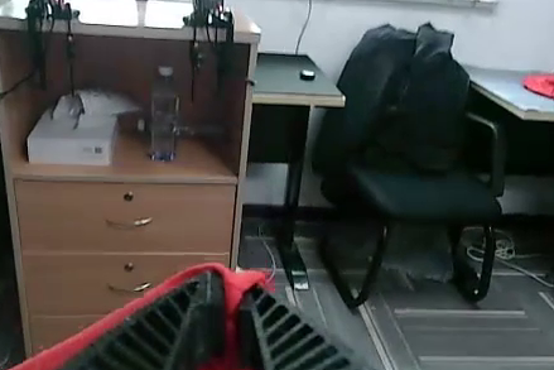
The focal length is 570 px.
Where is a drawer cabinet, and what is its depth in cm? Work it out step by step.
Location: (125, 239)
Edges: (18, 217), (232, 221)
Size in the image = sqrt((232 - 18)^2 + (221 - 217)^2) = 214 px
Physical size ≈ 53.3 cm
Depth = focal length * physical size / size in the image = 570 * 53.3 / 214 = 142.0 cm
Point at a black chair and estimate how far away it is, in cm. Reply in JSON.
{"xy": [414, 179], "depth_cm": 202.8}
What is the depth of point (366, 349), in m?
1.783
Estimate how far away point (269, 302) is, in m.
0.126
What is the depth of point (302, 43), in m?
2.245
